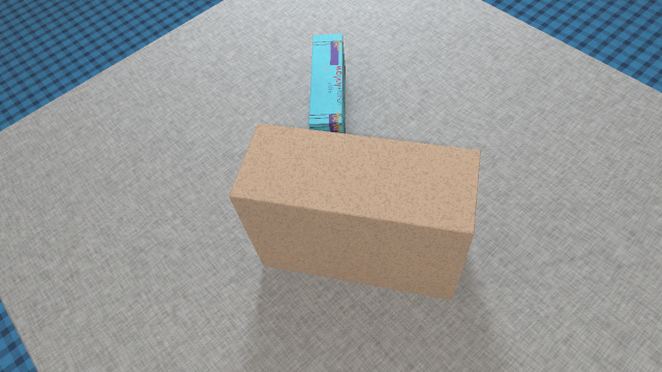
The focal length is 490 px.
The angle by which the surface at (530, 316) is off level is 0 degrees.
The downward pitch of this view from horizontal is 56 degrees.
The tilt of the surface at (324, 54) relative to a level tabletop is 0 degrees.
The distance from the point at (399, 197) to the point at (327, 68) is 28.1 cm.
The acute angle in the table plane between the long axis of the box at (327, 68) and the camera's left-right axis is 89 degrees.
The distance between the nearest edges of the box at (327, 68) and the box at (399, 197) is 7.6 cm.
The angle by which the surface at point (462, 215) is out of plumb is 90 degrees.
